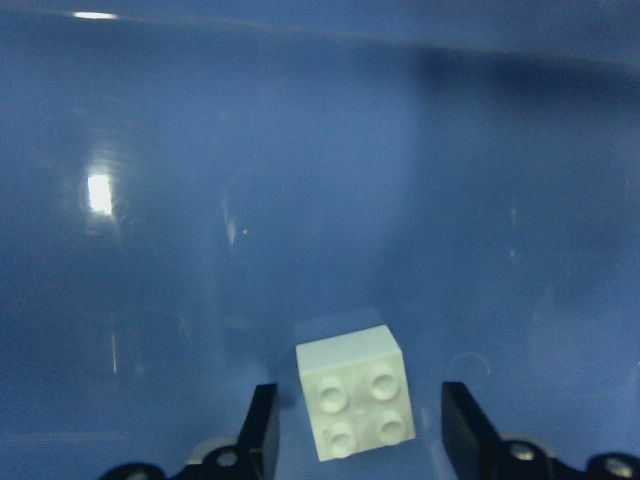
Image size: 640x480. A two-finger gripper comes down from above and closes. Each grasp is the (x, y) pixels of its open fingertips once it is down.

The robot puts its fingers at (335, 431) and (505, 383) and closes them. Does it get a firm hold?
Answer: No

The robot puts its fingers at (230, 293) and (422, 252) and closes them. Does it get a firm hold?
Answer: No

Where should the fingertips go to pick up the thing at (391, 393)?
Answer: [[272, 399], [428, 364]]

